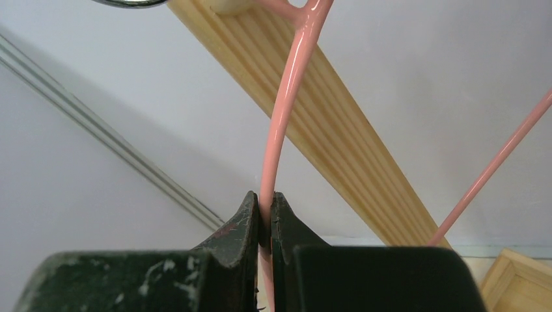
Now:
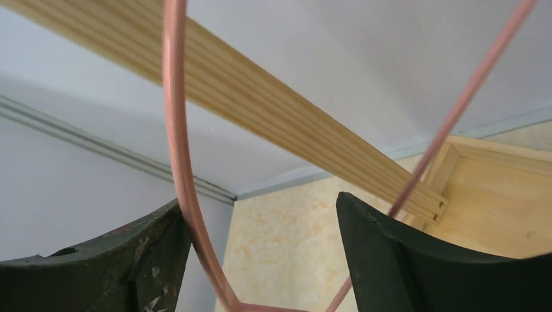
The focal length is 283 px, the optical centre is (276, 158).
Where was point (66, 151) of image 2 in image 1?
[106, 159]
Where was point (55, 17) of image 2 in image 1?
[251, 69]
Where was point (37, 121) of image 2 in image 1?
[92, 124]
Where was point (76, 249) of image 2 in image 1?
on the gripper
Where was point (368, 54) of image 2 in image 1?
[443, 150]
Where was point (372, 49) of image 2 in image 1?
[449, 146]
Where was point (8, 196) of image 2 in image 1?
[40, 190]
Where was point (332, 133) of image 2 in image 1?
[426, 229]
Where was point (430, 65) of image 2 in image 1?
[503, 175]
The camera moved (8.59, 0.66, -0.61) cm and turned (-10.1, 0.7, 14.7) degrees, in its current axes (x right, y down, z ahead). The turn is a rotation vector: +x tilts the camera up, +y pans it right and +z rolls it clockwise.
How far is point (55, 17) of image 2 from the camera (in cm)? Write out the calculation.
In image 1: (251, 69)
Lens distortion: small
Corrected for the turn = (251, 69) rotated by (10.1, -0.7, -14.7) degrees = (215, 21)
Parallax in x = 215 - 55 = 160 px
Pixels from centre = 215 - 276 = -61 px
Depth = (focal length · move right - pixels from centre · move ahead) / parallax = (283 · 8.59 - (-61) · (-0.61)) / 160 = (2430.97 - 37.21) / 160 = 2393.76 / 160 = 15.0 cm
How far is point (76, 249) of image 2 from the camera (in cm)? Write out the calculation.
In image 1: it moves with the camera, so can't triangulate
Depth ≈ 7.5 cm
